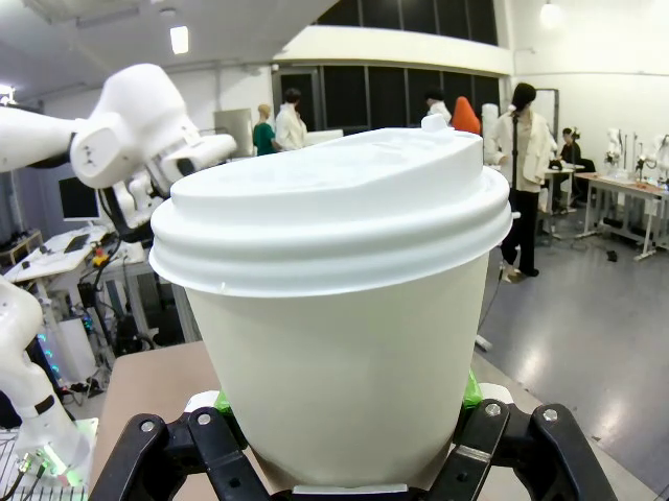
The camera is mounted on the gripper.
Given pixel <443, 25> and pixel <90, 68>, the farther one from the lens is pixel <443, 25>.
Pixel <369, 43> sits 5.76m from the camera.
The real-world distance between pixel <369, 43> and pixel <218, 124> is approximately 2.89m.
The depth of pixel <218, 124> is 5.79m.
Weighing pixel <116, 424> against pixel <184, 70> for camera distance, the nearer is pixel <116, 424>.
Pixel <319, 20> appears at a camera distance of 5.45m.
